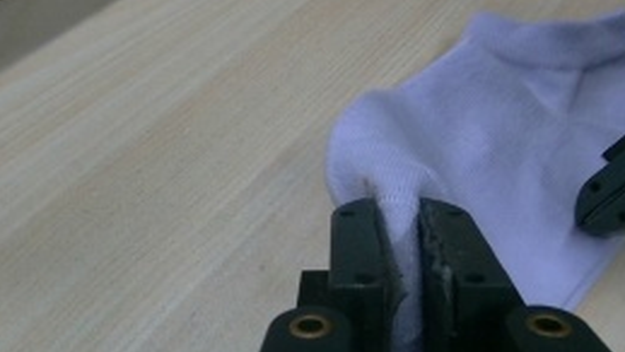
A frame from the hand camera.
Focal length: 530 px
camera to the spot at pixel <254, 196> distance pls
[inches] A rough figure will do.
6 inches from the camera.

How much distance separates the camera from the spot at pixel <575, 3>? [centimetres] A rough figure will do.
Roughly 23 centimetres from the viewpoint.

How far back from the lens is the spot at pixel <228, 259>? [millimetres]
Estimated at 151 millimetres.

